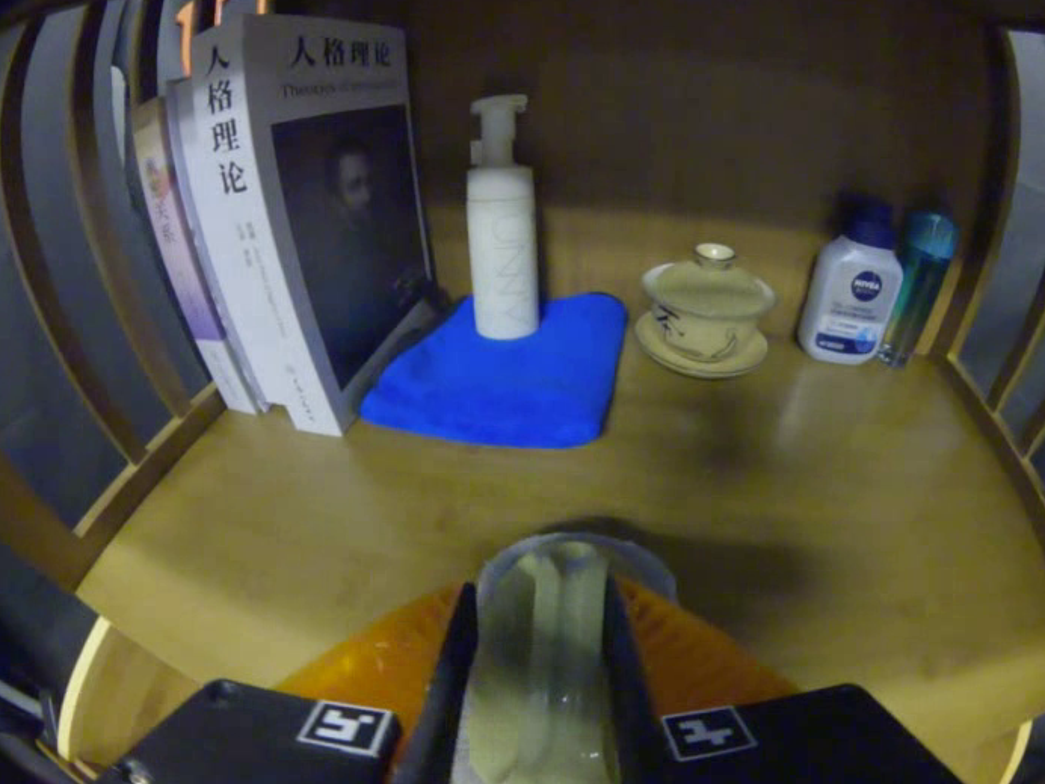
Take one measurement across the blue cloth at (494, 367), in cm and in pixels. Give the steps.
Physical size ≈ 12.9 cm
Endpoints: (390, 365), (614, 371)
Apparent size = √((614 − 390)² + (371 − 365)²) = 224 px
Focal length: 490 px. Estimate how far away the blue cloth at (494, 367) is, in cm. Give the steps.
Depth = focal length × physical size / apparent size = 490 × 12.9 / 224 = 28.2 cm
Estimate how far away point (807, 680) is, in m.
0.13
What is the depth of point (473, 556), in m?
0.19
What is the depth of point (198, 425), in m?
0.25
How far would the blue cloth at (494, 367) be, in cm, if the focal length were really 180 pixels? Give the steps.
Depth = focal length × physical size / apparent size = 180 × 12.9 / 224 = 10.4 cm
